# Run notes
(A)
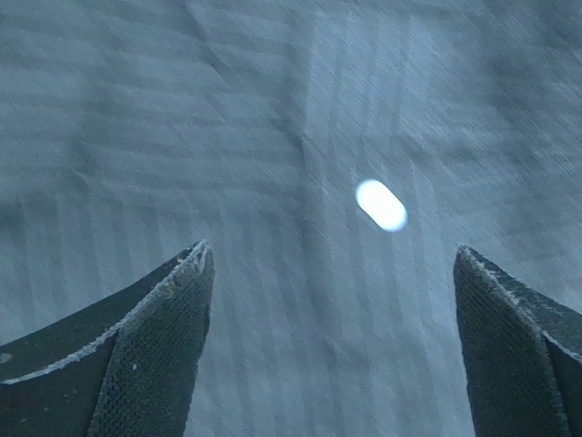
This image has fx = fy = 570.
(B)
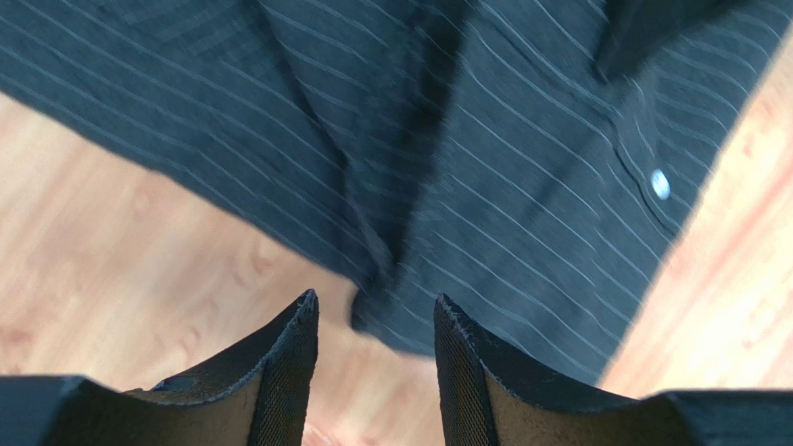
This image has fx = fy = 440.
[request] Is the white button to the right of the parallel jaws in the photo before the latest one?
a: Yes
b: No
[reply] a
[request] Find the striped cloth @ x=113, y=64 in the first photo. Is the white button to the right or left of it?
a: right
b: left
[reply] a
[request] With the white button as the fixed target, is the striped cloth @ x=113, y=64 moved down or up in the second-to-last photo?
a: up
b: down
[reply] b
